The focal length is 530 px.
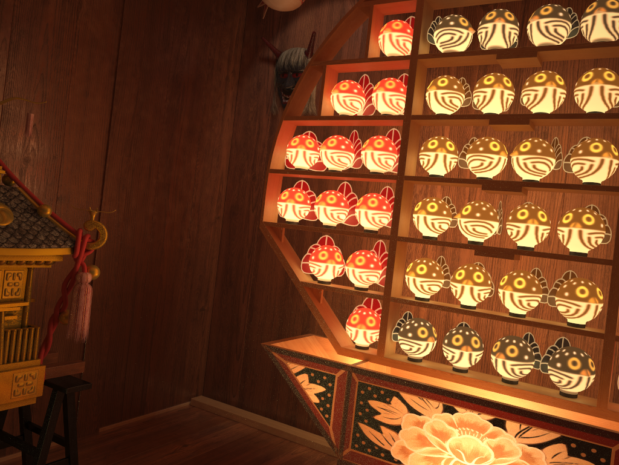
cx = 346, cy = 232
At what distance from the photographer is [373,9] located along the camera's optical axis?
6.69 ft

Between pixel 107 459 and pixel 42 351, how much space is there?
72 centimetres

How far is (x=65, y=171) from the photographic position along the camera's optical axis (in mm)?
2285

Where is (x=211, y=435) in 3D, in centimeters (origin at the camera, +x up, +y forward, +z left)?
(-101, 267, 67)

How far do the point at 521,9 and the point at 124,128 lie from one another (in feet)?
6.22

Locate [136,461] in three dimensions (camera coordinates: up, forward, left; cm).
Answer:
(-98, 229, 90)

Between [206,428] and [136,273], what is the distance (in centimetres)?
87

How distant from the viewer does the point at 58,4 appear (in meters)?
2.19

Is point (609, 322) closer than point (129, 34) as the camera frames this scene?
Yes

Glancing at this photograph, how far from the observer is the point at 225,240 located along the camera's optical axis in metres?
3.14

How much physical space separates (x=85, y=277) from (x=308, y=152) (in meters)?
0.94

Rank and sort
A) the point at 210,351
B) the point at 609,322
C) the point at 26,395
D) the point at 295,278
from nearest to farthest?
1. the point at 609,322
2. the point at 26,395
3. the point at 295,278
4. the point at 210,351

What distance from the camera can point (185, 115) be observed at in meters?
2.84

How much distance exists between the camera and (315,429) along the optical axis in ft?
9.10

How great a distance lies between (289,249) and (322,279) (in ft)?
0.73

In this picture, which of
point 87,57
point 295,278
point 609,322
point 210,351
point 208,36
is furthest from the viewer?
point 210,351

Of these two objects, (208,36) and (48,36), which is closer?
(48,36)

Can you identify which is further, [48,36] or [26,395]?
[48,36]

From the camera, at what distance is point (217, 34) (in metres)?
2.98

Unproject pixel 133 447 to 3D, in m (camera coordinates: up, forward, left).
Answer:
(-0.98, 2.43, 0.97)

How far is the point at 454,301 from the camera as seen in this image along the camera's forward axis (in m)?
2.46

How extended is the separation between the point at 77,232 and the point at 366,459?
1221 mm

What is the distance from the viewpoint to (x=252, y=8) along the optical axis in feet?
10.3
